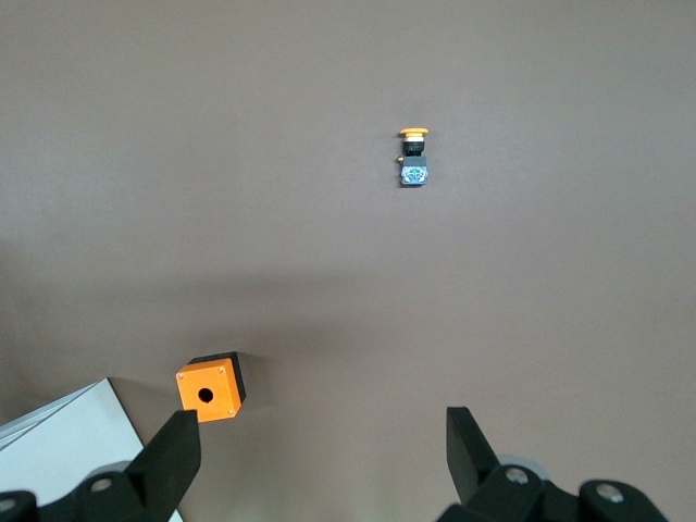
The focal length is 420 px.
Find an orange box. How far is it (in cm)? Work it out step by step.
Pixel: (211, 385)
Edge pixels: (179, 394), (242, 382)
Apparent span = √((242 − 179)² + (394 − 382)²) = 64 px
Actual span ≈ 8.9 cm
Distance = focal length × actual span ÷ apparent span = 420 × 8.9 ÷ 64 = 58.4 cm
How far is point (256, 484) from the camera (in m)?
0.68
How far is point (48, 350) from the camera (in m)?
0.66
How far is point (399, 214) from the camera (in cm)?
62.1
